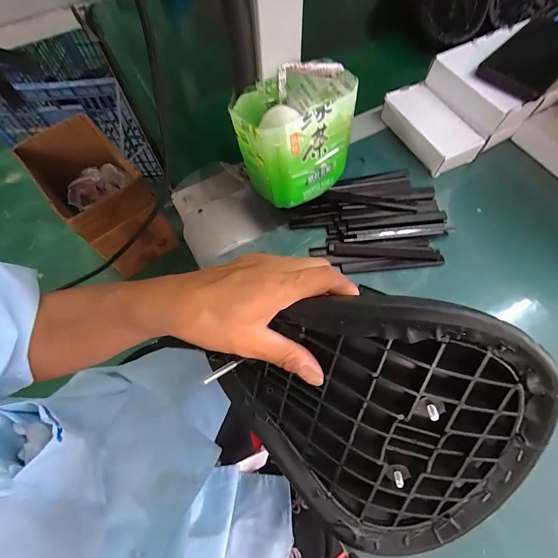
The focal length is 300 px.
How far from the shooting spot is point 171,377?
402 millimetres

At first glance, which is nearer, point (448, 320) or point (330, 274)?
point (448, 320)

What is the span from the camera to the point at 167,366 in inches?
16.18

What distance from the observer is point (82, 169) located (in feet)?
3.636

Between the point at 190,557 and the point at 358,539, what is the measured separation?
0.202 metres

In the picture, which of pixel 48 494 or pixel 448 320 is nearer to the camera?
pixel 448 320

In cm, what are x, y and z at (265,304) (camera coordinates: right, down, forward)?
(-0.8, 1.6, 18.8)

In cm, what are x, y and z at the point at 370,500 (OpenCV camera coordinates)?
(6.4, 15.5, 21.3)

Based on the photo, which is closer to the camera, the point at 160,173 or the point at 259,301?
the point at 259,301

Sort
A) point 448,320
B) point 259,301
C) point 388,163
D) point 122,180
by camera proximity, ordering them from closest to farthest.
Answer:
point 448,320, point 259,301, point 388,163, point 122,180

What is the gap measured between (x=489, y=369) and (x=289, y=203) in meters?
0.229

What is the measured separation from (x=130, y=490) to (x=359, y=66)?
722 mm

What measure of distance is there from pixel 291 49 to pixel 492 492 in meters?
0.385

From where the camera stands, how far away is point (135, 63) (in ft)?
2.437

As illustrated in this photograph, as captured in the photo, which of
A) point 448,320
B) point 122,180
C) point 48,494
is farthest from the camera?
point 122,180

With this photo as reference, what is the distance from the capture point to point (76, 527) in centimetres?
22.1

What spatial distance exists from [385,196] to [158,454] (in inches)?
15.92

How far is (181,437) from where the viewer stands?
0.374 meters

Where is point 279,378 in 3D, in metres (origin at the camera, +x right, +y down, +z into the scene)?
(0.000, 0.075, 0.231)

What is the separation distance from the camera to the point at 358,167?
0.396 meters

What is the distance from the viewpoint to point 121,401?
1.192 feet

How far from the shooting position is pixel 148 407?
1.242ft

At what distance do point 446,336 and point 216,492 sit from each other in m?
0.342
